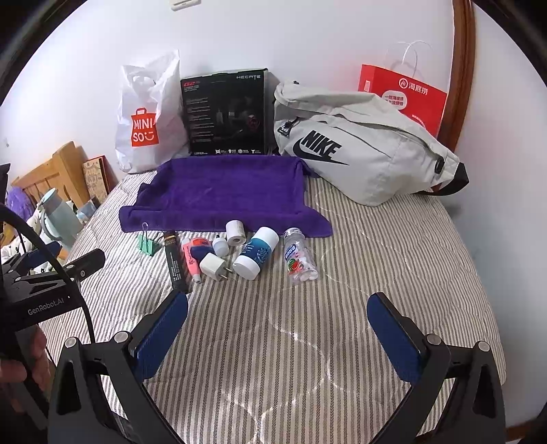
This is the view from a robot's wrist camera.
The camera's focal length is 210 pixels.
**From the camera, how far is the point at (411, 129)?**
Maybe 10.7 inches.

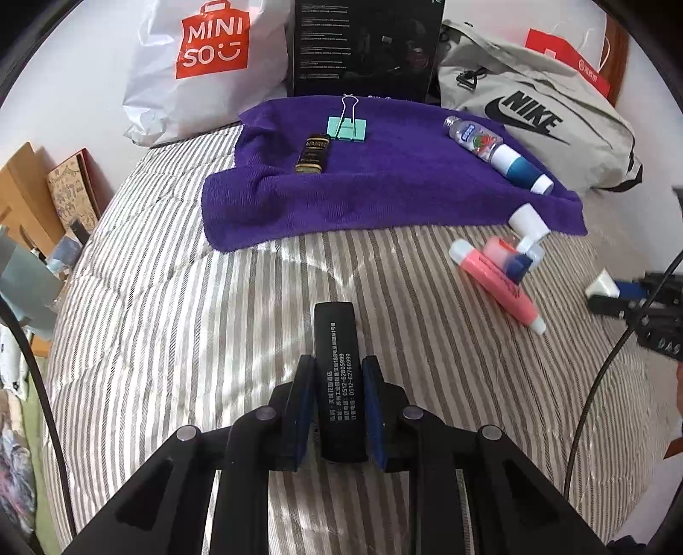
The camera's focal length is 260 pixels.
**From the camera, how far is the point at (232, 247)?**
Maybe 6.4 inches.

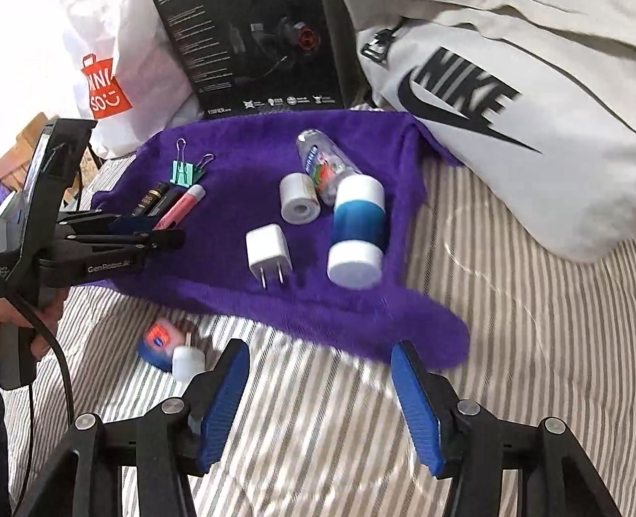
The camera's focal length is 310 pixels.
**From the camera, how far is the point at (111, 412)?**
Maybe 7.6 inches.

